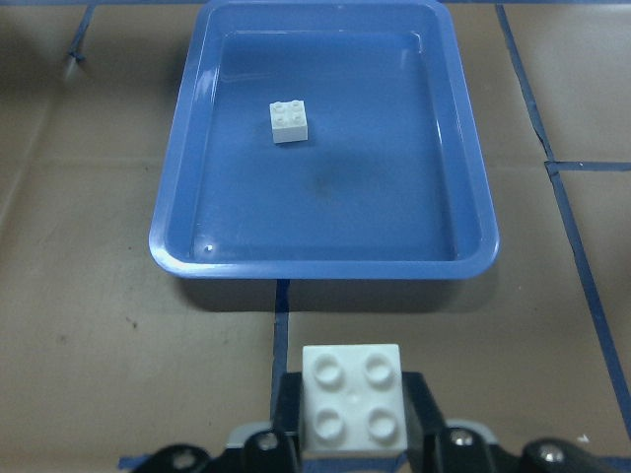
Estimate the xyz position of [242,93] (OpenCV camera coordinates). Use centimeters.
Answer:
(-7.7, -14.6, 46.5)

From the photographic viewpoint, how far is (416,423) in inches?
5.12

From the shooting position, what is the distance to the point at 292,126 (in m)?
0.415

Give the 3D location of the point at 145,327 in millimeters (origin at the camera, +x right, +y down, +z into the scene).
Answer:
(-129, 68, 343)

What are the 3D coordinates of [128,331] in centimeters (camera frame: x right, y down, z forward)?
(-14.1, 7.1, 34.2)

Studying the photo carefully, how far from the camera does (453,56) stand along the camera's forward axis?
1.450 feet

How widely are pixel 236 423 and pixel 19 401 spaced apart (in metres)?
0.154

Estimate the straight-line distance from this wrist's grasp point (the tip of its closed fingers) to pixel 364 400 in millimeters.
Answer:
17

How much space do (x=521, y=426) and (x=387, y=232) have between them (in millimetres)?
170

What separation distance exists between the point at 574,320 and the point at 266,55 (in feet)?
1.270

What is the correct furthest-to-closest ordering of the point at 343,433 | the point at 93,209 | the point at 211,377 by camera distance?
the point at 93,209, the point at 211,377, the point at 343,433

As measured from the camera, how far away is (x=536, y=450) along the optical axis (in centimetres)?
10.6

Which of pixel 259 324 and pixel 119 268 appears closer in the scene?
pixel 259 324

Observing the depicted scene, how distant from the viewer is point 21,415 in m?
0.313

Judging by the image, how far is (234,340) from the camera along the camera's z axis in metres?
0.338

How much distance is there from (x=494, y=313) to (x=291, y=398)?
251mm

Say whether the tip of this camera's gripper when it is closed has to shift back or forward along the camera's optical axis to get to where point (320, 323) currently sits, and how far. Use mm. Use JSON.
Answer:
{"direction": "forward", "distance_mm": 183}

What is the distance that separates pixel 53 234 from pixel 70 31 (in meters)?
0.275

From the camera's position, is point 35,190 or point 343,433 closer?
point 343,433

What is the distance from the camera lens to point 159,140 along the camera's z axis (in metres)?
0.436

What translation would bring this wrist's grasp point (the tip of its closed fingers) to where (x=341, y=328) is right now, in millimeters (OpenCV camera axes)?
(6, 11, 181)

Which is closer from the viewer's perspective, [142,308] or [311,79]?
[142,308]

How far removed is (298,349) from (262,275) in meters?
0.060

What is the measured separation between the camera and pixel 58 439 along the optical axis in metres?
0.305

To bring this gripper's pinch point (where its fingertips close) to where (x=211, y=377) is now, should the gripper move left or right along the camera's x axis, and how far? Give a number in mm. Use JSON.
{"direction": "left", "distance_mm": 87}

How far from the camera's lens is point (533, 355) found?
330mm

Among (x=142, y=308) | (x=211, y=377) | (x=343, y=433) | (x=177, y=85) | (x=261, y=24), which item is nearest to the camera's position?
(x=343, y=433)
